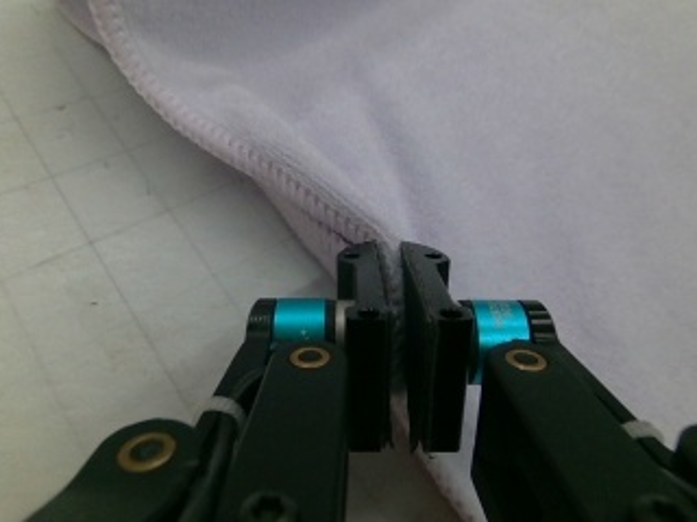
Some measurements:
> depth check: the towel seen at x=587, y=140 beyond point x=303, y=205?
Yep
> I'm trying to figure out if point x=519, y=233 or point x=334, y=188 is closer to the camera. Which?
point x=334, y=188
> depth of point x=624, y=27
[cm] Number only.
22.8
> How far from the camera would you say point x=369, y=333 is in cm? Number only.
7.6
> Kindly provide the distance between point x=519, y=233 and the towel seen at x=587, y=140. [cm] Number only.
6.7
> how far behind point x=434, y=305, depth-wise, is point x=314, y=83 in cm? Number only.
8.0
